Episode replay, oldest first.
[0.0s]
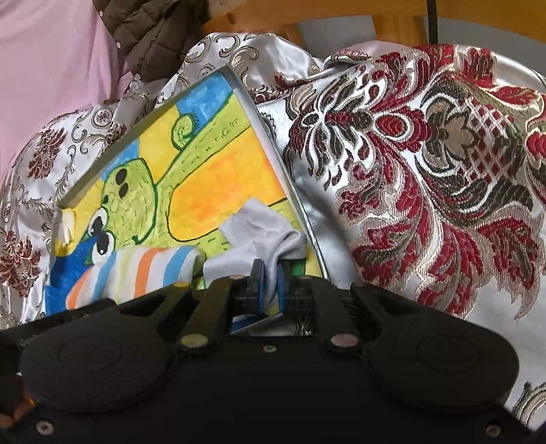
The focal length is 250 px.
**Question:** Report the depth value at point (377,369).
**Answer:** 43mm

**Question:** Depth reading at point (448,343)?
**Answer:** 45mm

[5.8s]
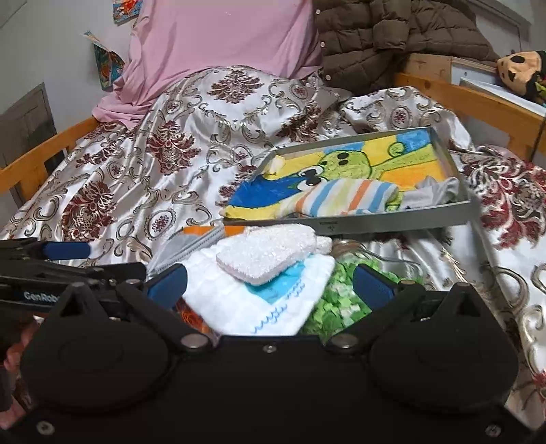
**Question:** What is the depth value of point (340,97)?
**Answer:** 619mm

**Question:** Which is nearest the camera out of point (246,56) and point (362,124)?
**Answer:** point (362,124)

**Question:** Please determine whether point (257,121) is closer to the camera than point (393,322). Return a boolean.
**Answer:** false

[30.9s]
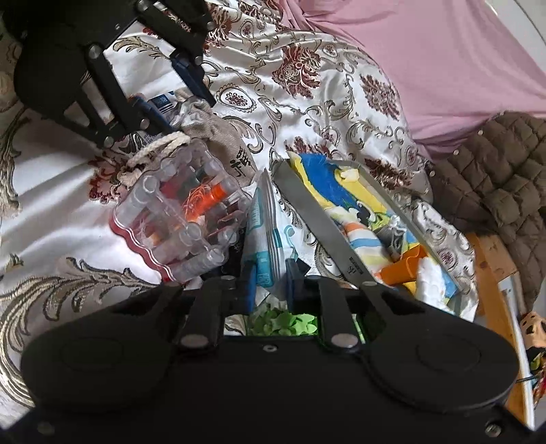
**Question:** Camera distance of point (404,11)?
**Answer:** 710mm

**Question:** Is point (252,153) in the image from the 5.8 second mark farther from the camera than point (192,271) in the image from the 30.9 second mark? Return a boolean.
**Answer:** true

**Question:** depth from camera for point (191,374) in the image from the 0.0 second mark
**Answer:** 43mm

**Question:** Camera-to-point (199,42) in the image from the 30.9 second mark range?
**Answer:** 148mm

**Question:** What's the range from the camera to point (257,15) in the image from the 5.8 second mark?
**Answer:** 823mm

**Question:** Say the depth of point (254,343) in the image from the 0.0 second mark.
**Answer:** 60mm

